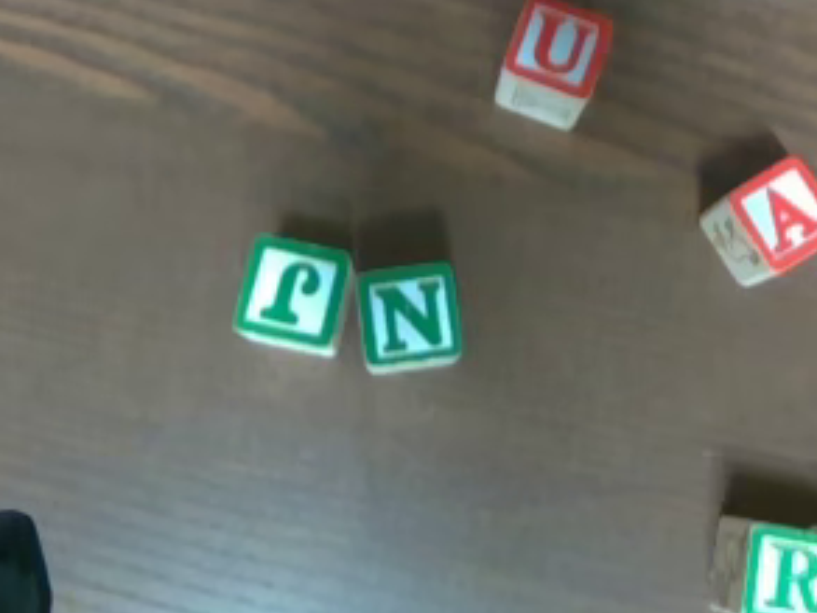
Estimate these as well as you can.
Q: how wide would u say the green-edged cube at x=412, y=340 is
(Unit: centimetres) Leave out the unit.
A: 2.9
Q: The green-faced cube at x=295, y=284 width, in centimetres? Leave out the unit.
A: 3.0
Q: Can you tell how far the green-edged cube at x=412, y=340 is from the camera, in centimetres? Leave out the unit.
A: 27.3
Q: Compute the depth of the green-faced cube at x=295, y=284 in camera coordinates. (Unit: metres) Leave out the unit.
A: 0.273
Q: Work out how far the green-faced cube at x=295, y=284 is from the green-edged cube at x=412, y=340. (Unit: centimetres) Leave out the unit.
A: 3.9
